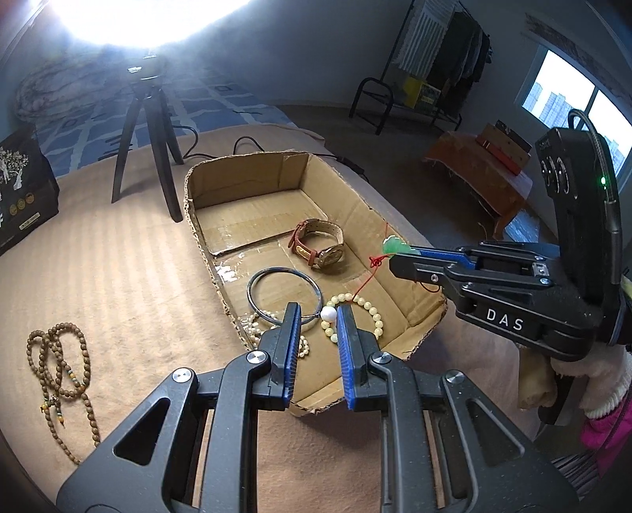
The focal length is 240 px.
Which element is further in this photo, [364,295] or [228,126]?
[228,126]

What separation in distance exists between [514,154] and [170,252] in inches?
74.91

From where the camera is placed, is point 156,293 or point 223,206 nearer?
point 156,293

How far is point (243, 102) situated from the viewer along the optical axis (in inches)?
24.01

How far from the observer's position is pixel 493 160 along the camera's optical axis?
47.81 inches

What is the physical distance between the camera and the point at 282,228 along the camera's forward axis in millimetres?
280

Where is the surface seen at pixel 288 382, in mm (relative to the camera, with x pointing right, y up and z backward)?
(-9, -44, -71)

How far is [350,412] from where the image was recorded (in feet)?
0.569

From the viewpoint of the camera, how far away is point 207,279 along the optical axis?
0.726 ft

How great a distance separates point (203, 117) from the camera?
48.3 cm

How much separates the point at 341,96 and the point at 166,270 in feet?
6.696

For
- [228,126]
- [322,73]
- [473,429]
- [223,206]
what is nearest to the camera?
[473,429]

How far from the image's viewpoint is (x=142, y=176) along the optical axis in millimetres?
289

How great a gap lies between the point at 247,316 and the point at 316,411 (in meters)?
0.112

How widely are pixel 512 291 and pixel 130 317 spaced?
0.283m

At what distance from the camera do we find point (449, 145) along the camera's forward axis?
49.66 inches

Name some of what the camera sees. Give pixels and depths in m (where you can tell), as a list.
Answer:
- green jade pendant [392, 245]: 0.172 m
- black tripod [158, 138]: 0.210 m
- brown bead necklace [63, 362]
- open cardboard box [388, 289]: 0.256 m
- beige blanket [118, 276]: 0.189 m
- small white bead [328, 313]: 0.174 m

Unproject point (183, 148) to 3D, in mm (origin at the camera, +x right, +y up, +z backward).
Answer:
(-235, 176, -355)
